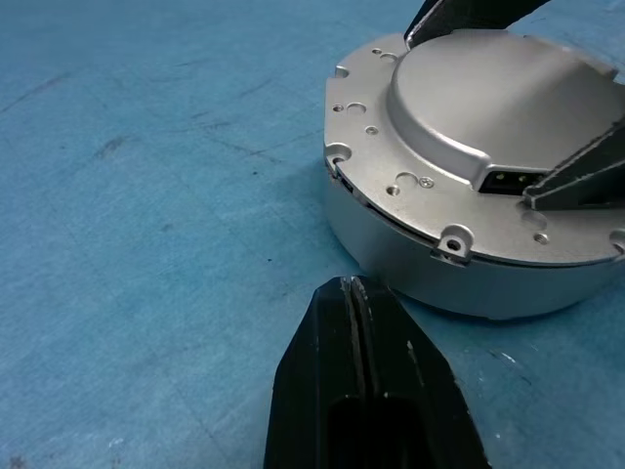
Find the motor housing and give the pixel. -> 411,263
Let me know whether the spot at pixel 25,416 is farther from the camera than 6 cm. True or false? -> true
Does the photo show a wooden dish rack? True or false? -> false
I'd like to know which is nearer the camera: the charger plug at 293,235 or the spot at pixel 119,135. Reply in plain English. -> The camera can't see the charger plug from here.
